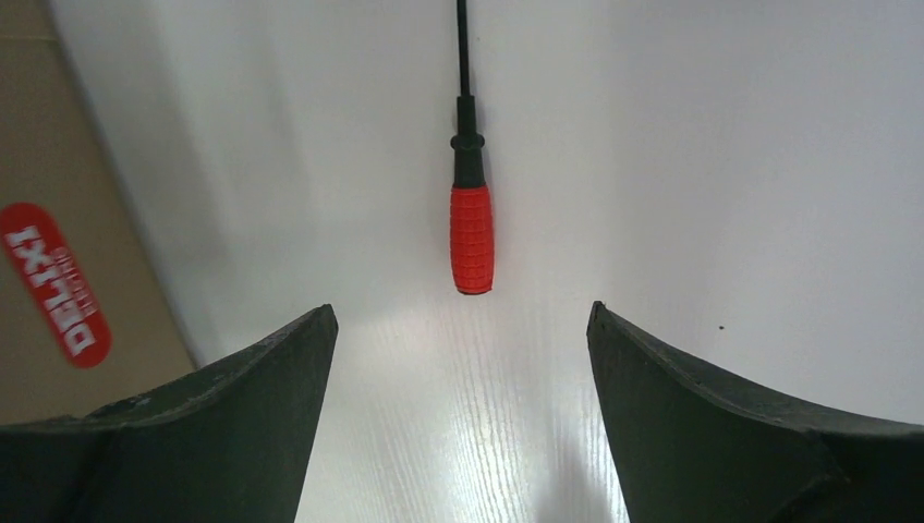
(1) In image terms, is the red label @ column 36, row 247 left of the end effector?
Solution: yes
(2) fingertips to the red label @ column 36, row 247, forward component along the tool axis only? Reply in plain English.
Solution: The red label @ column 36, row 247 is 4.8cm ahead.
